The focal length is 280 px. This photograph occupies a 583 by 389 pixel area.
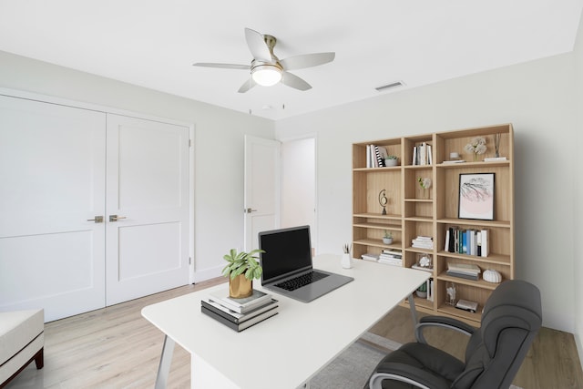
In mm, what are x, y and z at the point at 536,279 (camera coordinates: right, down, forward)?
(2267, 782, 2559)

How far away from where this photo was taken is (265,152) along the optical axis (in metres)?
4.47

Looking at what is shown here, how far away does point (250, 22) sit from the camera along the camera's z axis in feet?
6.62

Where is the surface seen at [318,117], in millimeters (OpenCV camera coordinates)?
(413, -1175, 4254)

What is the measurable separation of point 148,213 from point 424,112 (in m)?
3.48

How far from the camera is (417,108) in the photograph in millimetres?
3275

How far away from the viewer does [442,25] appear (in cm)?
207

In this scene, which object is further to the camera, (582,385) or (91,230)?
(91,230)

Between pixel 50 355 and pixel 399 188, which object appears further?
pixel 399 188

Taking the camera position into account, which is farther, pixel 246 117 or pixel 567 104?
pixel 246 117

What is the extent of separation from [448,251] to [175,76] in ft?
11.2

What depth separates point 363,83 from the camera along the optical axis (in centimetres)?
319

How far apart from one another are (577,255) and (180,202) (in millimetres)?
4008

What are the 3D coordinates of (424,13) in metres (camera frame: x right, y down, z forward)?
(0.92, -1.26, 1.92)

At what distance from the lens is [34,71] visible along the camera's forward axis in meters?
2.60

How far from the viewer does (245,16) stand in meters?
1.96

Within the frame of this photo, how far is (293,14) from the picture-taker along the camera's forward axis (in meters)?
1.92

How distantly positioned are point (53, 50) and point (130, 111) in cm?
84

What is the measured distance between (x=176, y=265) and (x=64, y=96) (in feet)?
7.28

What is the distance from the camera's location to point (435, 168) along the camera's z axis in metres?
2.83

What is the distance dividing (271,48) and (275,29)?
0.60 feet

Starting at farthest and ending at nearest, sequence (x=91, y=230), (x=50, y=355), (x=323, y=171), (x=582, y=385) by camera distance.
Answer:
(x=323, y=171), (x=91, y=230), (x=50, y=355), (x=582, y=385)

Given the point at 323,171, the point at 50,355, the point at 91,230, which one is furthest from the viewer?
the point at 323,171
